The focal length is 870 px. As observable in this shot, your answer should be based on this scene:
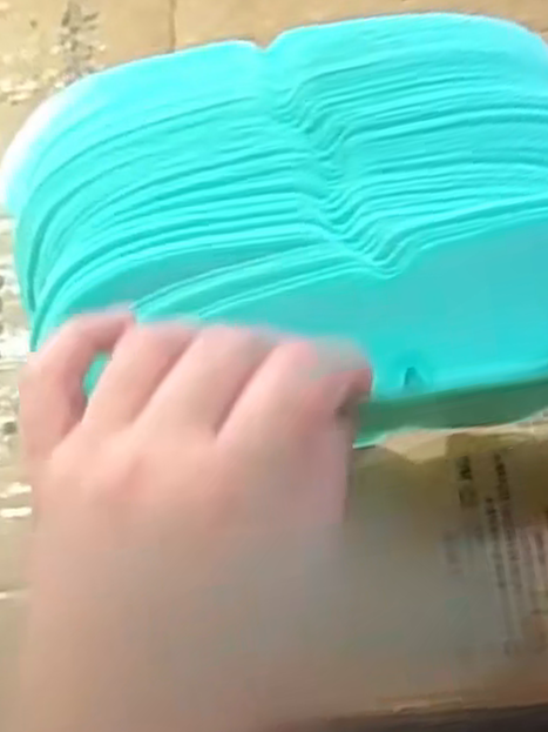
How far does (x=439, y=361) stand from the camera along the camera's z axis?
32.9 centimetres

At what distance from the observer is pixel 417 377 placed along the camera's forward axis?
13.02 inches

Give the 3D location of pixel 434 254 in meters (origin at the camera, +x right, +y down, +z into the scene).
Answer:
(0.059, -0.040, 0.319)

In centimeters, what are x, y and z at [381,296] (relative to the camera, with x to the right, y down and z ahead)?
(4.0, -2.5, 32.2)

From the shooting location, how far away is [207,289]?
1.067ft

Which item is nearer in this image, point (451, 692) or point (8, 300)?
point (451, 692)

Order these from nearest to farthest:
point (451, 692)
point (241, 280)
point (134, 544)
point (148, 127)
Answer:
1. point (134, 544)
2. point (451, 692)
3. point (241, 280)
4. point (148, 127)

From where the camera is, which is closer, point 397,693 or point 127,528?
point 127,528

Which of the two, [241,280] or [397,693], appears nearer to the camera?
[397,693]

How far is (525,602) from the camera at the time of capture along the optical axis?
30.1 cm

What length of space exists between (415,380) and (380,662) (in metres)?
0.11

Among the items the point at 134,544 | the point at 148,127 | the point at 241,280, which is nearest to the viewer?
the point at 134,544

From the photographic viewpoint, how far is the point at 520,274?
0.32 meters

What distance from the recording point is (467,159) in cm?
33.4

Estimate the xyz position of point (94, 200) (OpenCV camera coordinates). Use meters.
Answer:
(-0.069, -0.063, 0.355)

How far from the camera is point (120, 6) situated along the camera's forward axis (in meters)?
0.45

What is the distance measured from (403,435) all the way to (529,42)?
0.568ft

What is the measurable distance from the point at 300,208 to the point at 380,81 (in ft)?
0.20

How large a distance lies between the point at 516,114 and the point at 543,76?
2.8 cm

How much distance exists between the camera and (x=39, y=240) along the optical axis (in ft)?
1.17

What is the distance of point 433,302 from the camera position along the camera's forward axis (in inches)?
12.74

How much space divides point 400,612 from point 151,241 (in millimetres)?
166

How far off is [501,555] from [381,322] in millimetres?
96
